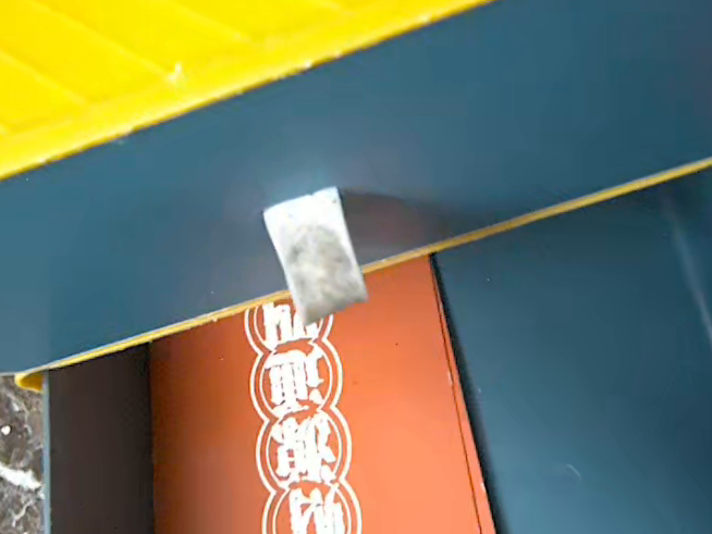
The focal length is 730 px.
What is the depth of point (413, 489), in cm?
21.5
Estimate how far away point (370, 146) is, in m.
0.121
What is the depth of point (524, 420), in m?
0.219
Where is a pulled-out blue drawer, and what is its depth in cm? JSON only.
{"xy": [678, 491], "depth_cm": 20.1}
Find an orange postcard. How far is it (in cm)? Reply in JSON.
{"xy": [315, 468], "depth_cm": 22.4}
